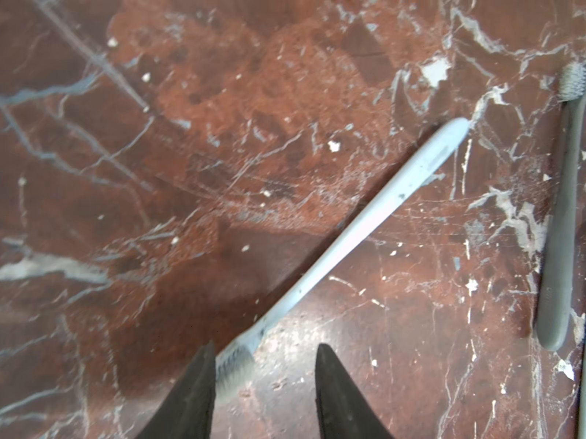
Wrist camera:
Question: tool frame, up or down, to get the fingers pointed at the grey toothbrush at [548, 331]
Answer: down

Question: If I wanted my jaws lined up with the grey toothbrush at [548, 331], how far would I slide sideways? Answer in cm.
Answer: 19.6 cm to the right

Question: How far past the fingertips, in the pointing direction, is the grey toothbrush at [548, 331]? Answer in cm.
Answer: 5.6 cm

